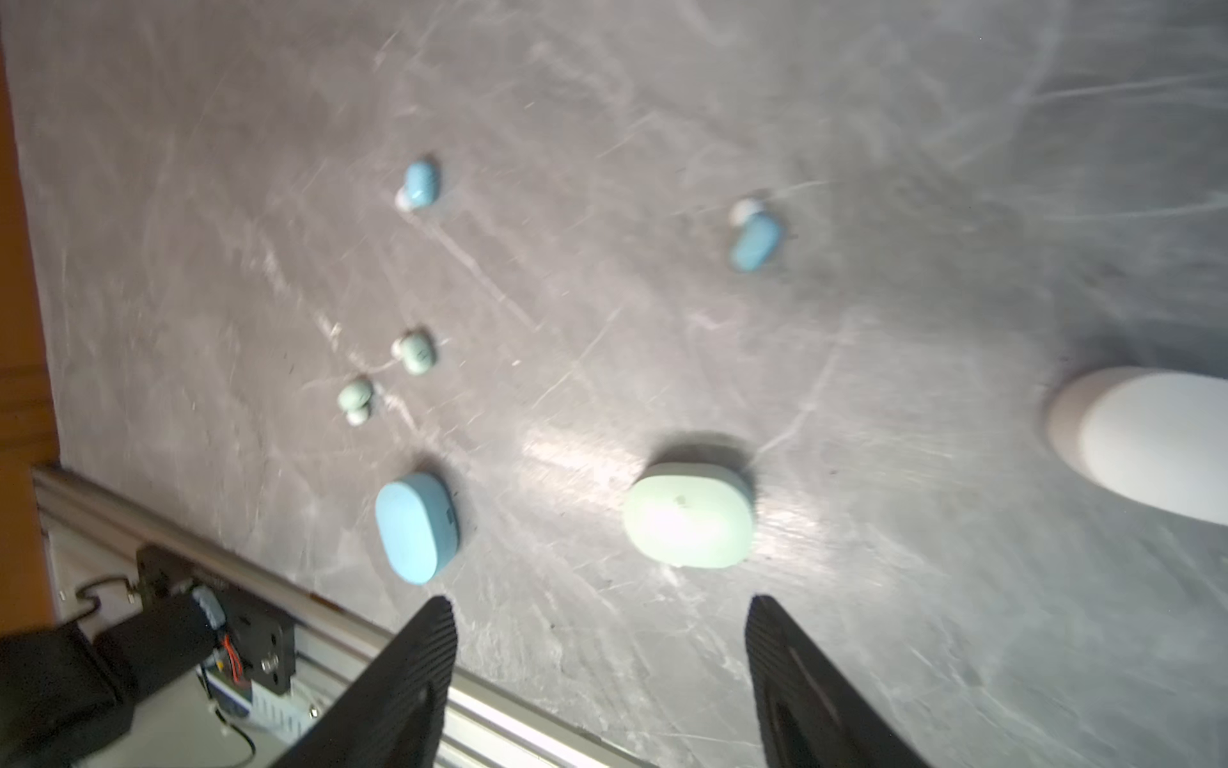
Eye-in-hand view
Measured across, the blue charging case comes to 45 mm.
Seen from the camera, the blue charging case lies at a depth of 250 mm.
